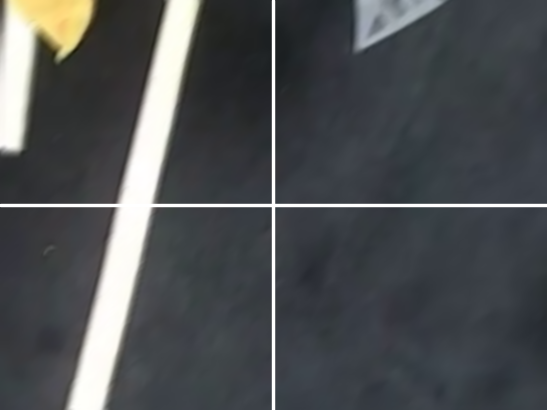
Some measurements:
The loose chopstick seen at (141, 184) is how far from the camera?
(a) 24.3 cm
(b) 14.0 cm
b
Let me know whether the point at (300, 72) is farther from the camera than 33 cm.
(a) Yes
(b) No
b
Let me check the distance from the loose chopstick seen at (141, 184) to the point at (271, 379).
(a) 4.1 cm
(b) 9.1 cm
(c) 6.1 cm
a
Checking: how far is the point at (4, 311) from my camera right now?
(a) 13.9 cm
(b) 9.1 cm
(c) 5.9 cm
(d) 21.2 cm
a
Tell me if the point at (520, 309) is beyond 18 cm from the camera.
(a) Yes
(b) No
b
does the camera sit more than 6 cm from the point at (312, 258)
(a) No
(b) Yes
b
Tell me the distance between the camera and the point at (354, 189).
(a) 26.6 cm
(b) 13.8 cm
b
